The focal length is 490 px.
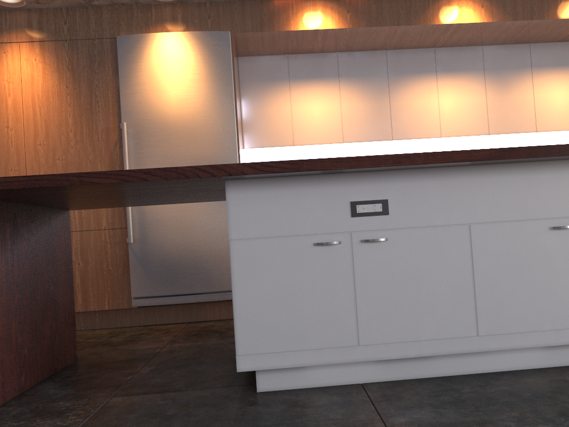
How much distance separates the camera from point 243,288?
2.06m

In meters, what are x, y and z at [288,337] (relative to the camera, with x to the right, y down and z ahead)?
(-0.07, 0.47, 2.07)

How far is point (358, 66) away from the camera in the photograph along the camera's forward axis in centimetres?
483

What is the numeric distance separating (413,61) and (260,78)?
1509mm

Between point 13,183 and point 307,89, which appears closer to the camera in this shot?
point 13,183

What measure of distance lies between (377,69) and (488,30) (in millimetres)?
1059

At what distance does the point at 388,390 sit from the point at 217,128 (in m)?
2.80

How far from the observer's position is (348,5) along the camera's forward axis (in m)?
4.28

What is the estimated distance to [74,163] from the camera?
4.11 meters

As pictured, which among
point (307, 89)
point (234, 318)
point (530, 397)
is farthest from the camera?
point (307, 89)

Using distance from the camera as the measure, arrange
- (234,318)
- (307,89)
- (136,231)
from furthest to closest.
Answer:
(307,89)
(136,231)
(234,318)

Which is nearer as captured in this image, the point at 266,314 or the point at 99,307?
the point at 266,314

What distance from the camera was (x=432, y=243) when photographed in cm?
211

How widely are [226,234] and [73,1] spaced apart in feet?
7.53

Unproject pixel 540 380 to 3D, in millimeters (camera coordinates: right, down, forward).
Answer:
(962, 638, 2010)

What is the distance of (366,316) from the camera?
209cm

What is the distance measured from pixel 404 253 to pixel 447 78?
10.9ft

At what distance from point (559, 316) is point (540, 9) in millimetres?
3372

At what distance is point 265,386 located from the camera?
2112 mm

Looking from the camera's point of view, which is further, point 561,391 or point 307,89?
point 307,89

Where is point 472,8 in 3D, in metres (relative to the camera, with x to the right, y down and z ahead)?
(1.47, -1.91, 4.34)

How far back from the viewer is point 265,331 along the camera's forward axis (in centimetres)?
206

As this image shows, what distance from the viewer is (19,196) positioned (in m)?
2.15
